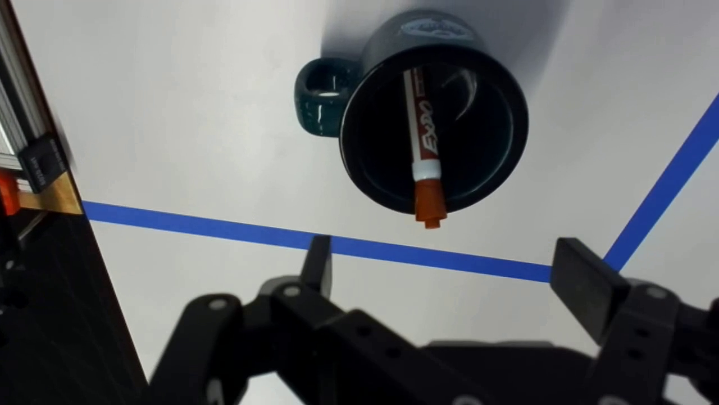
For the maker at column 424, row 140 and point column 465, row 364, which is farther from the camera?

maker at column 424, row 140

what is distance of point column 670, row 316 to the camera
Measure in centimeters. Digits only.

10

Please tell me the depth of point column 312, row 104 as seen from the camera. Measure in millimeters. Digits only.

232

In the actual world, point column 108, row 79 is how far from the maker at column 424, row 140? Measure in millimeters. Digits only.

244

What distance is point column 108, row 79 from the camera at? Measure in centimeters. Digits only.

31

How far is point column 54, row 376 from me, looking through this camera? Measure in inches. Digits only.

95

